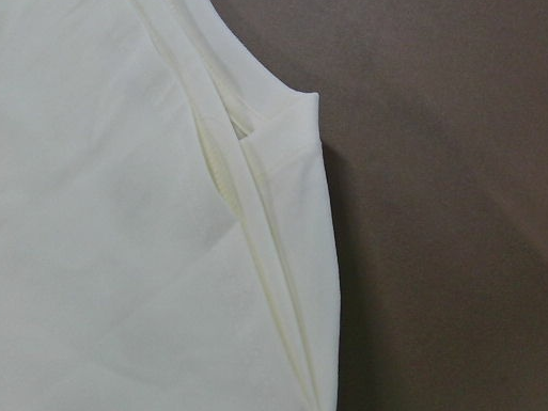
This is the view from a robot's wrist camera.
Prompt: From where the camera sits, does pixel (375, 219) lie nearer than pixel (69, 388)? Yes or no?
Response: yes

Prompt: How far is pixel (391, 16) from me, looking through this camera?
Response: 22.4 cm

Prompt: From where this photo was taken, how far away is pixel (203, 160)?
Response: 24.2 cm

Prompt: Measure pixel (69, 388) to pixel (127, 360), straight line.
Response: 3.6 cm

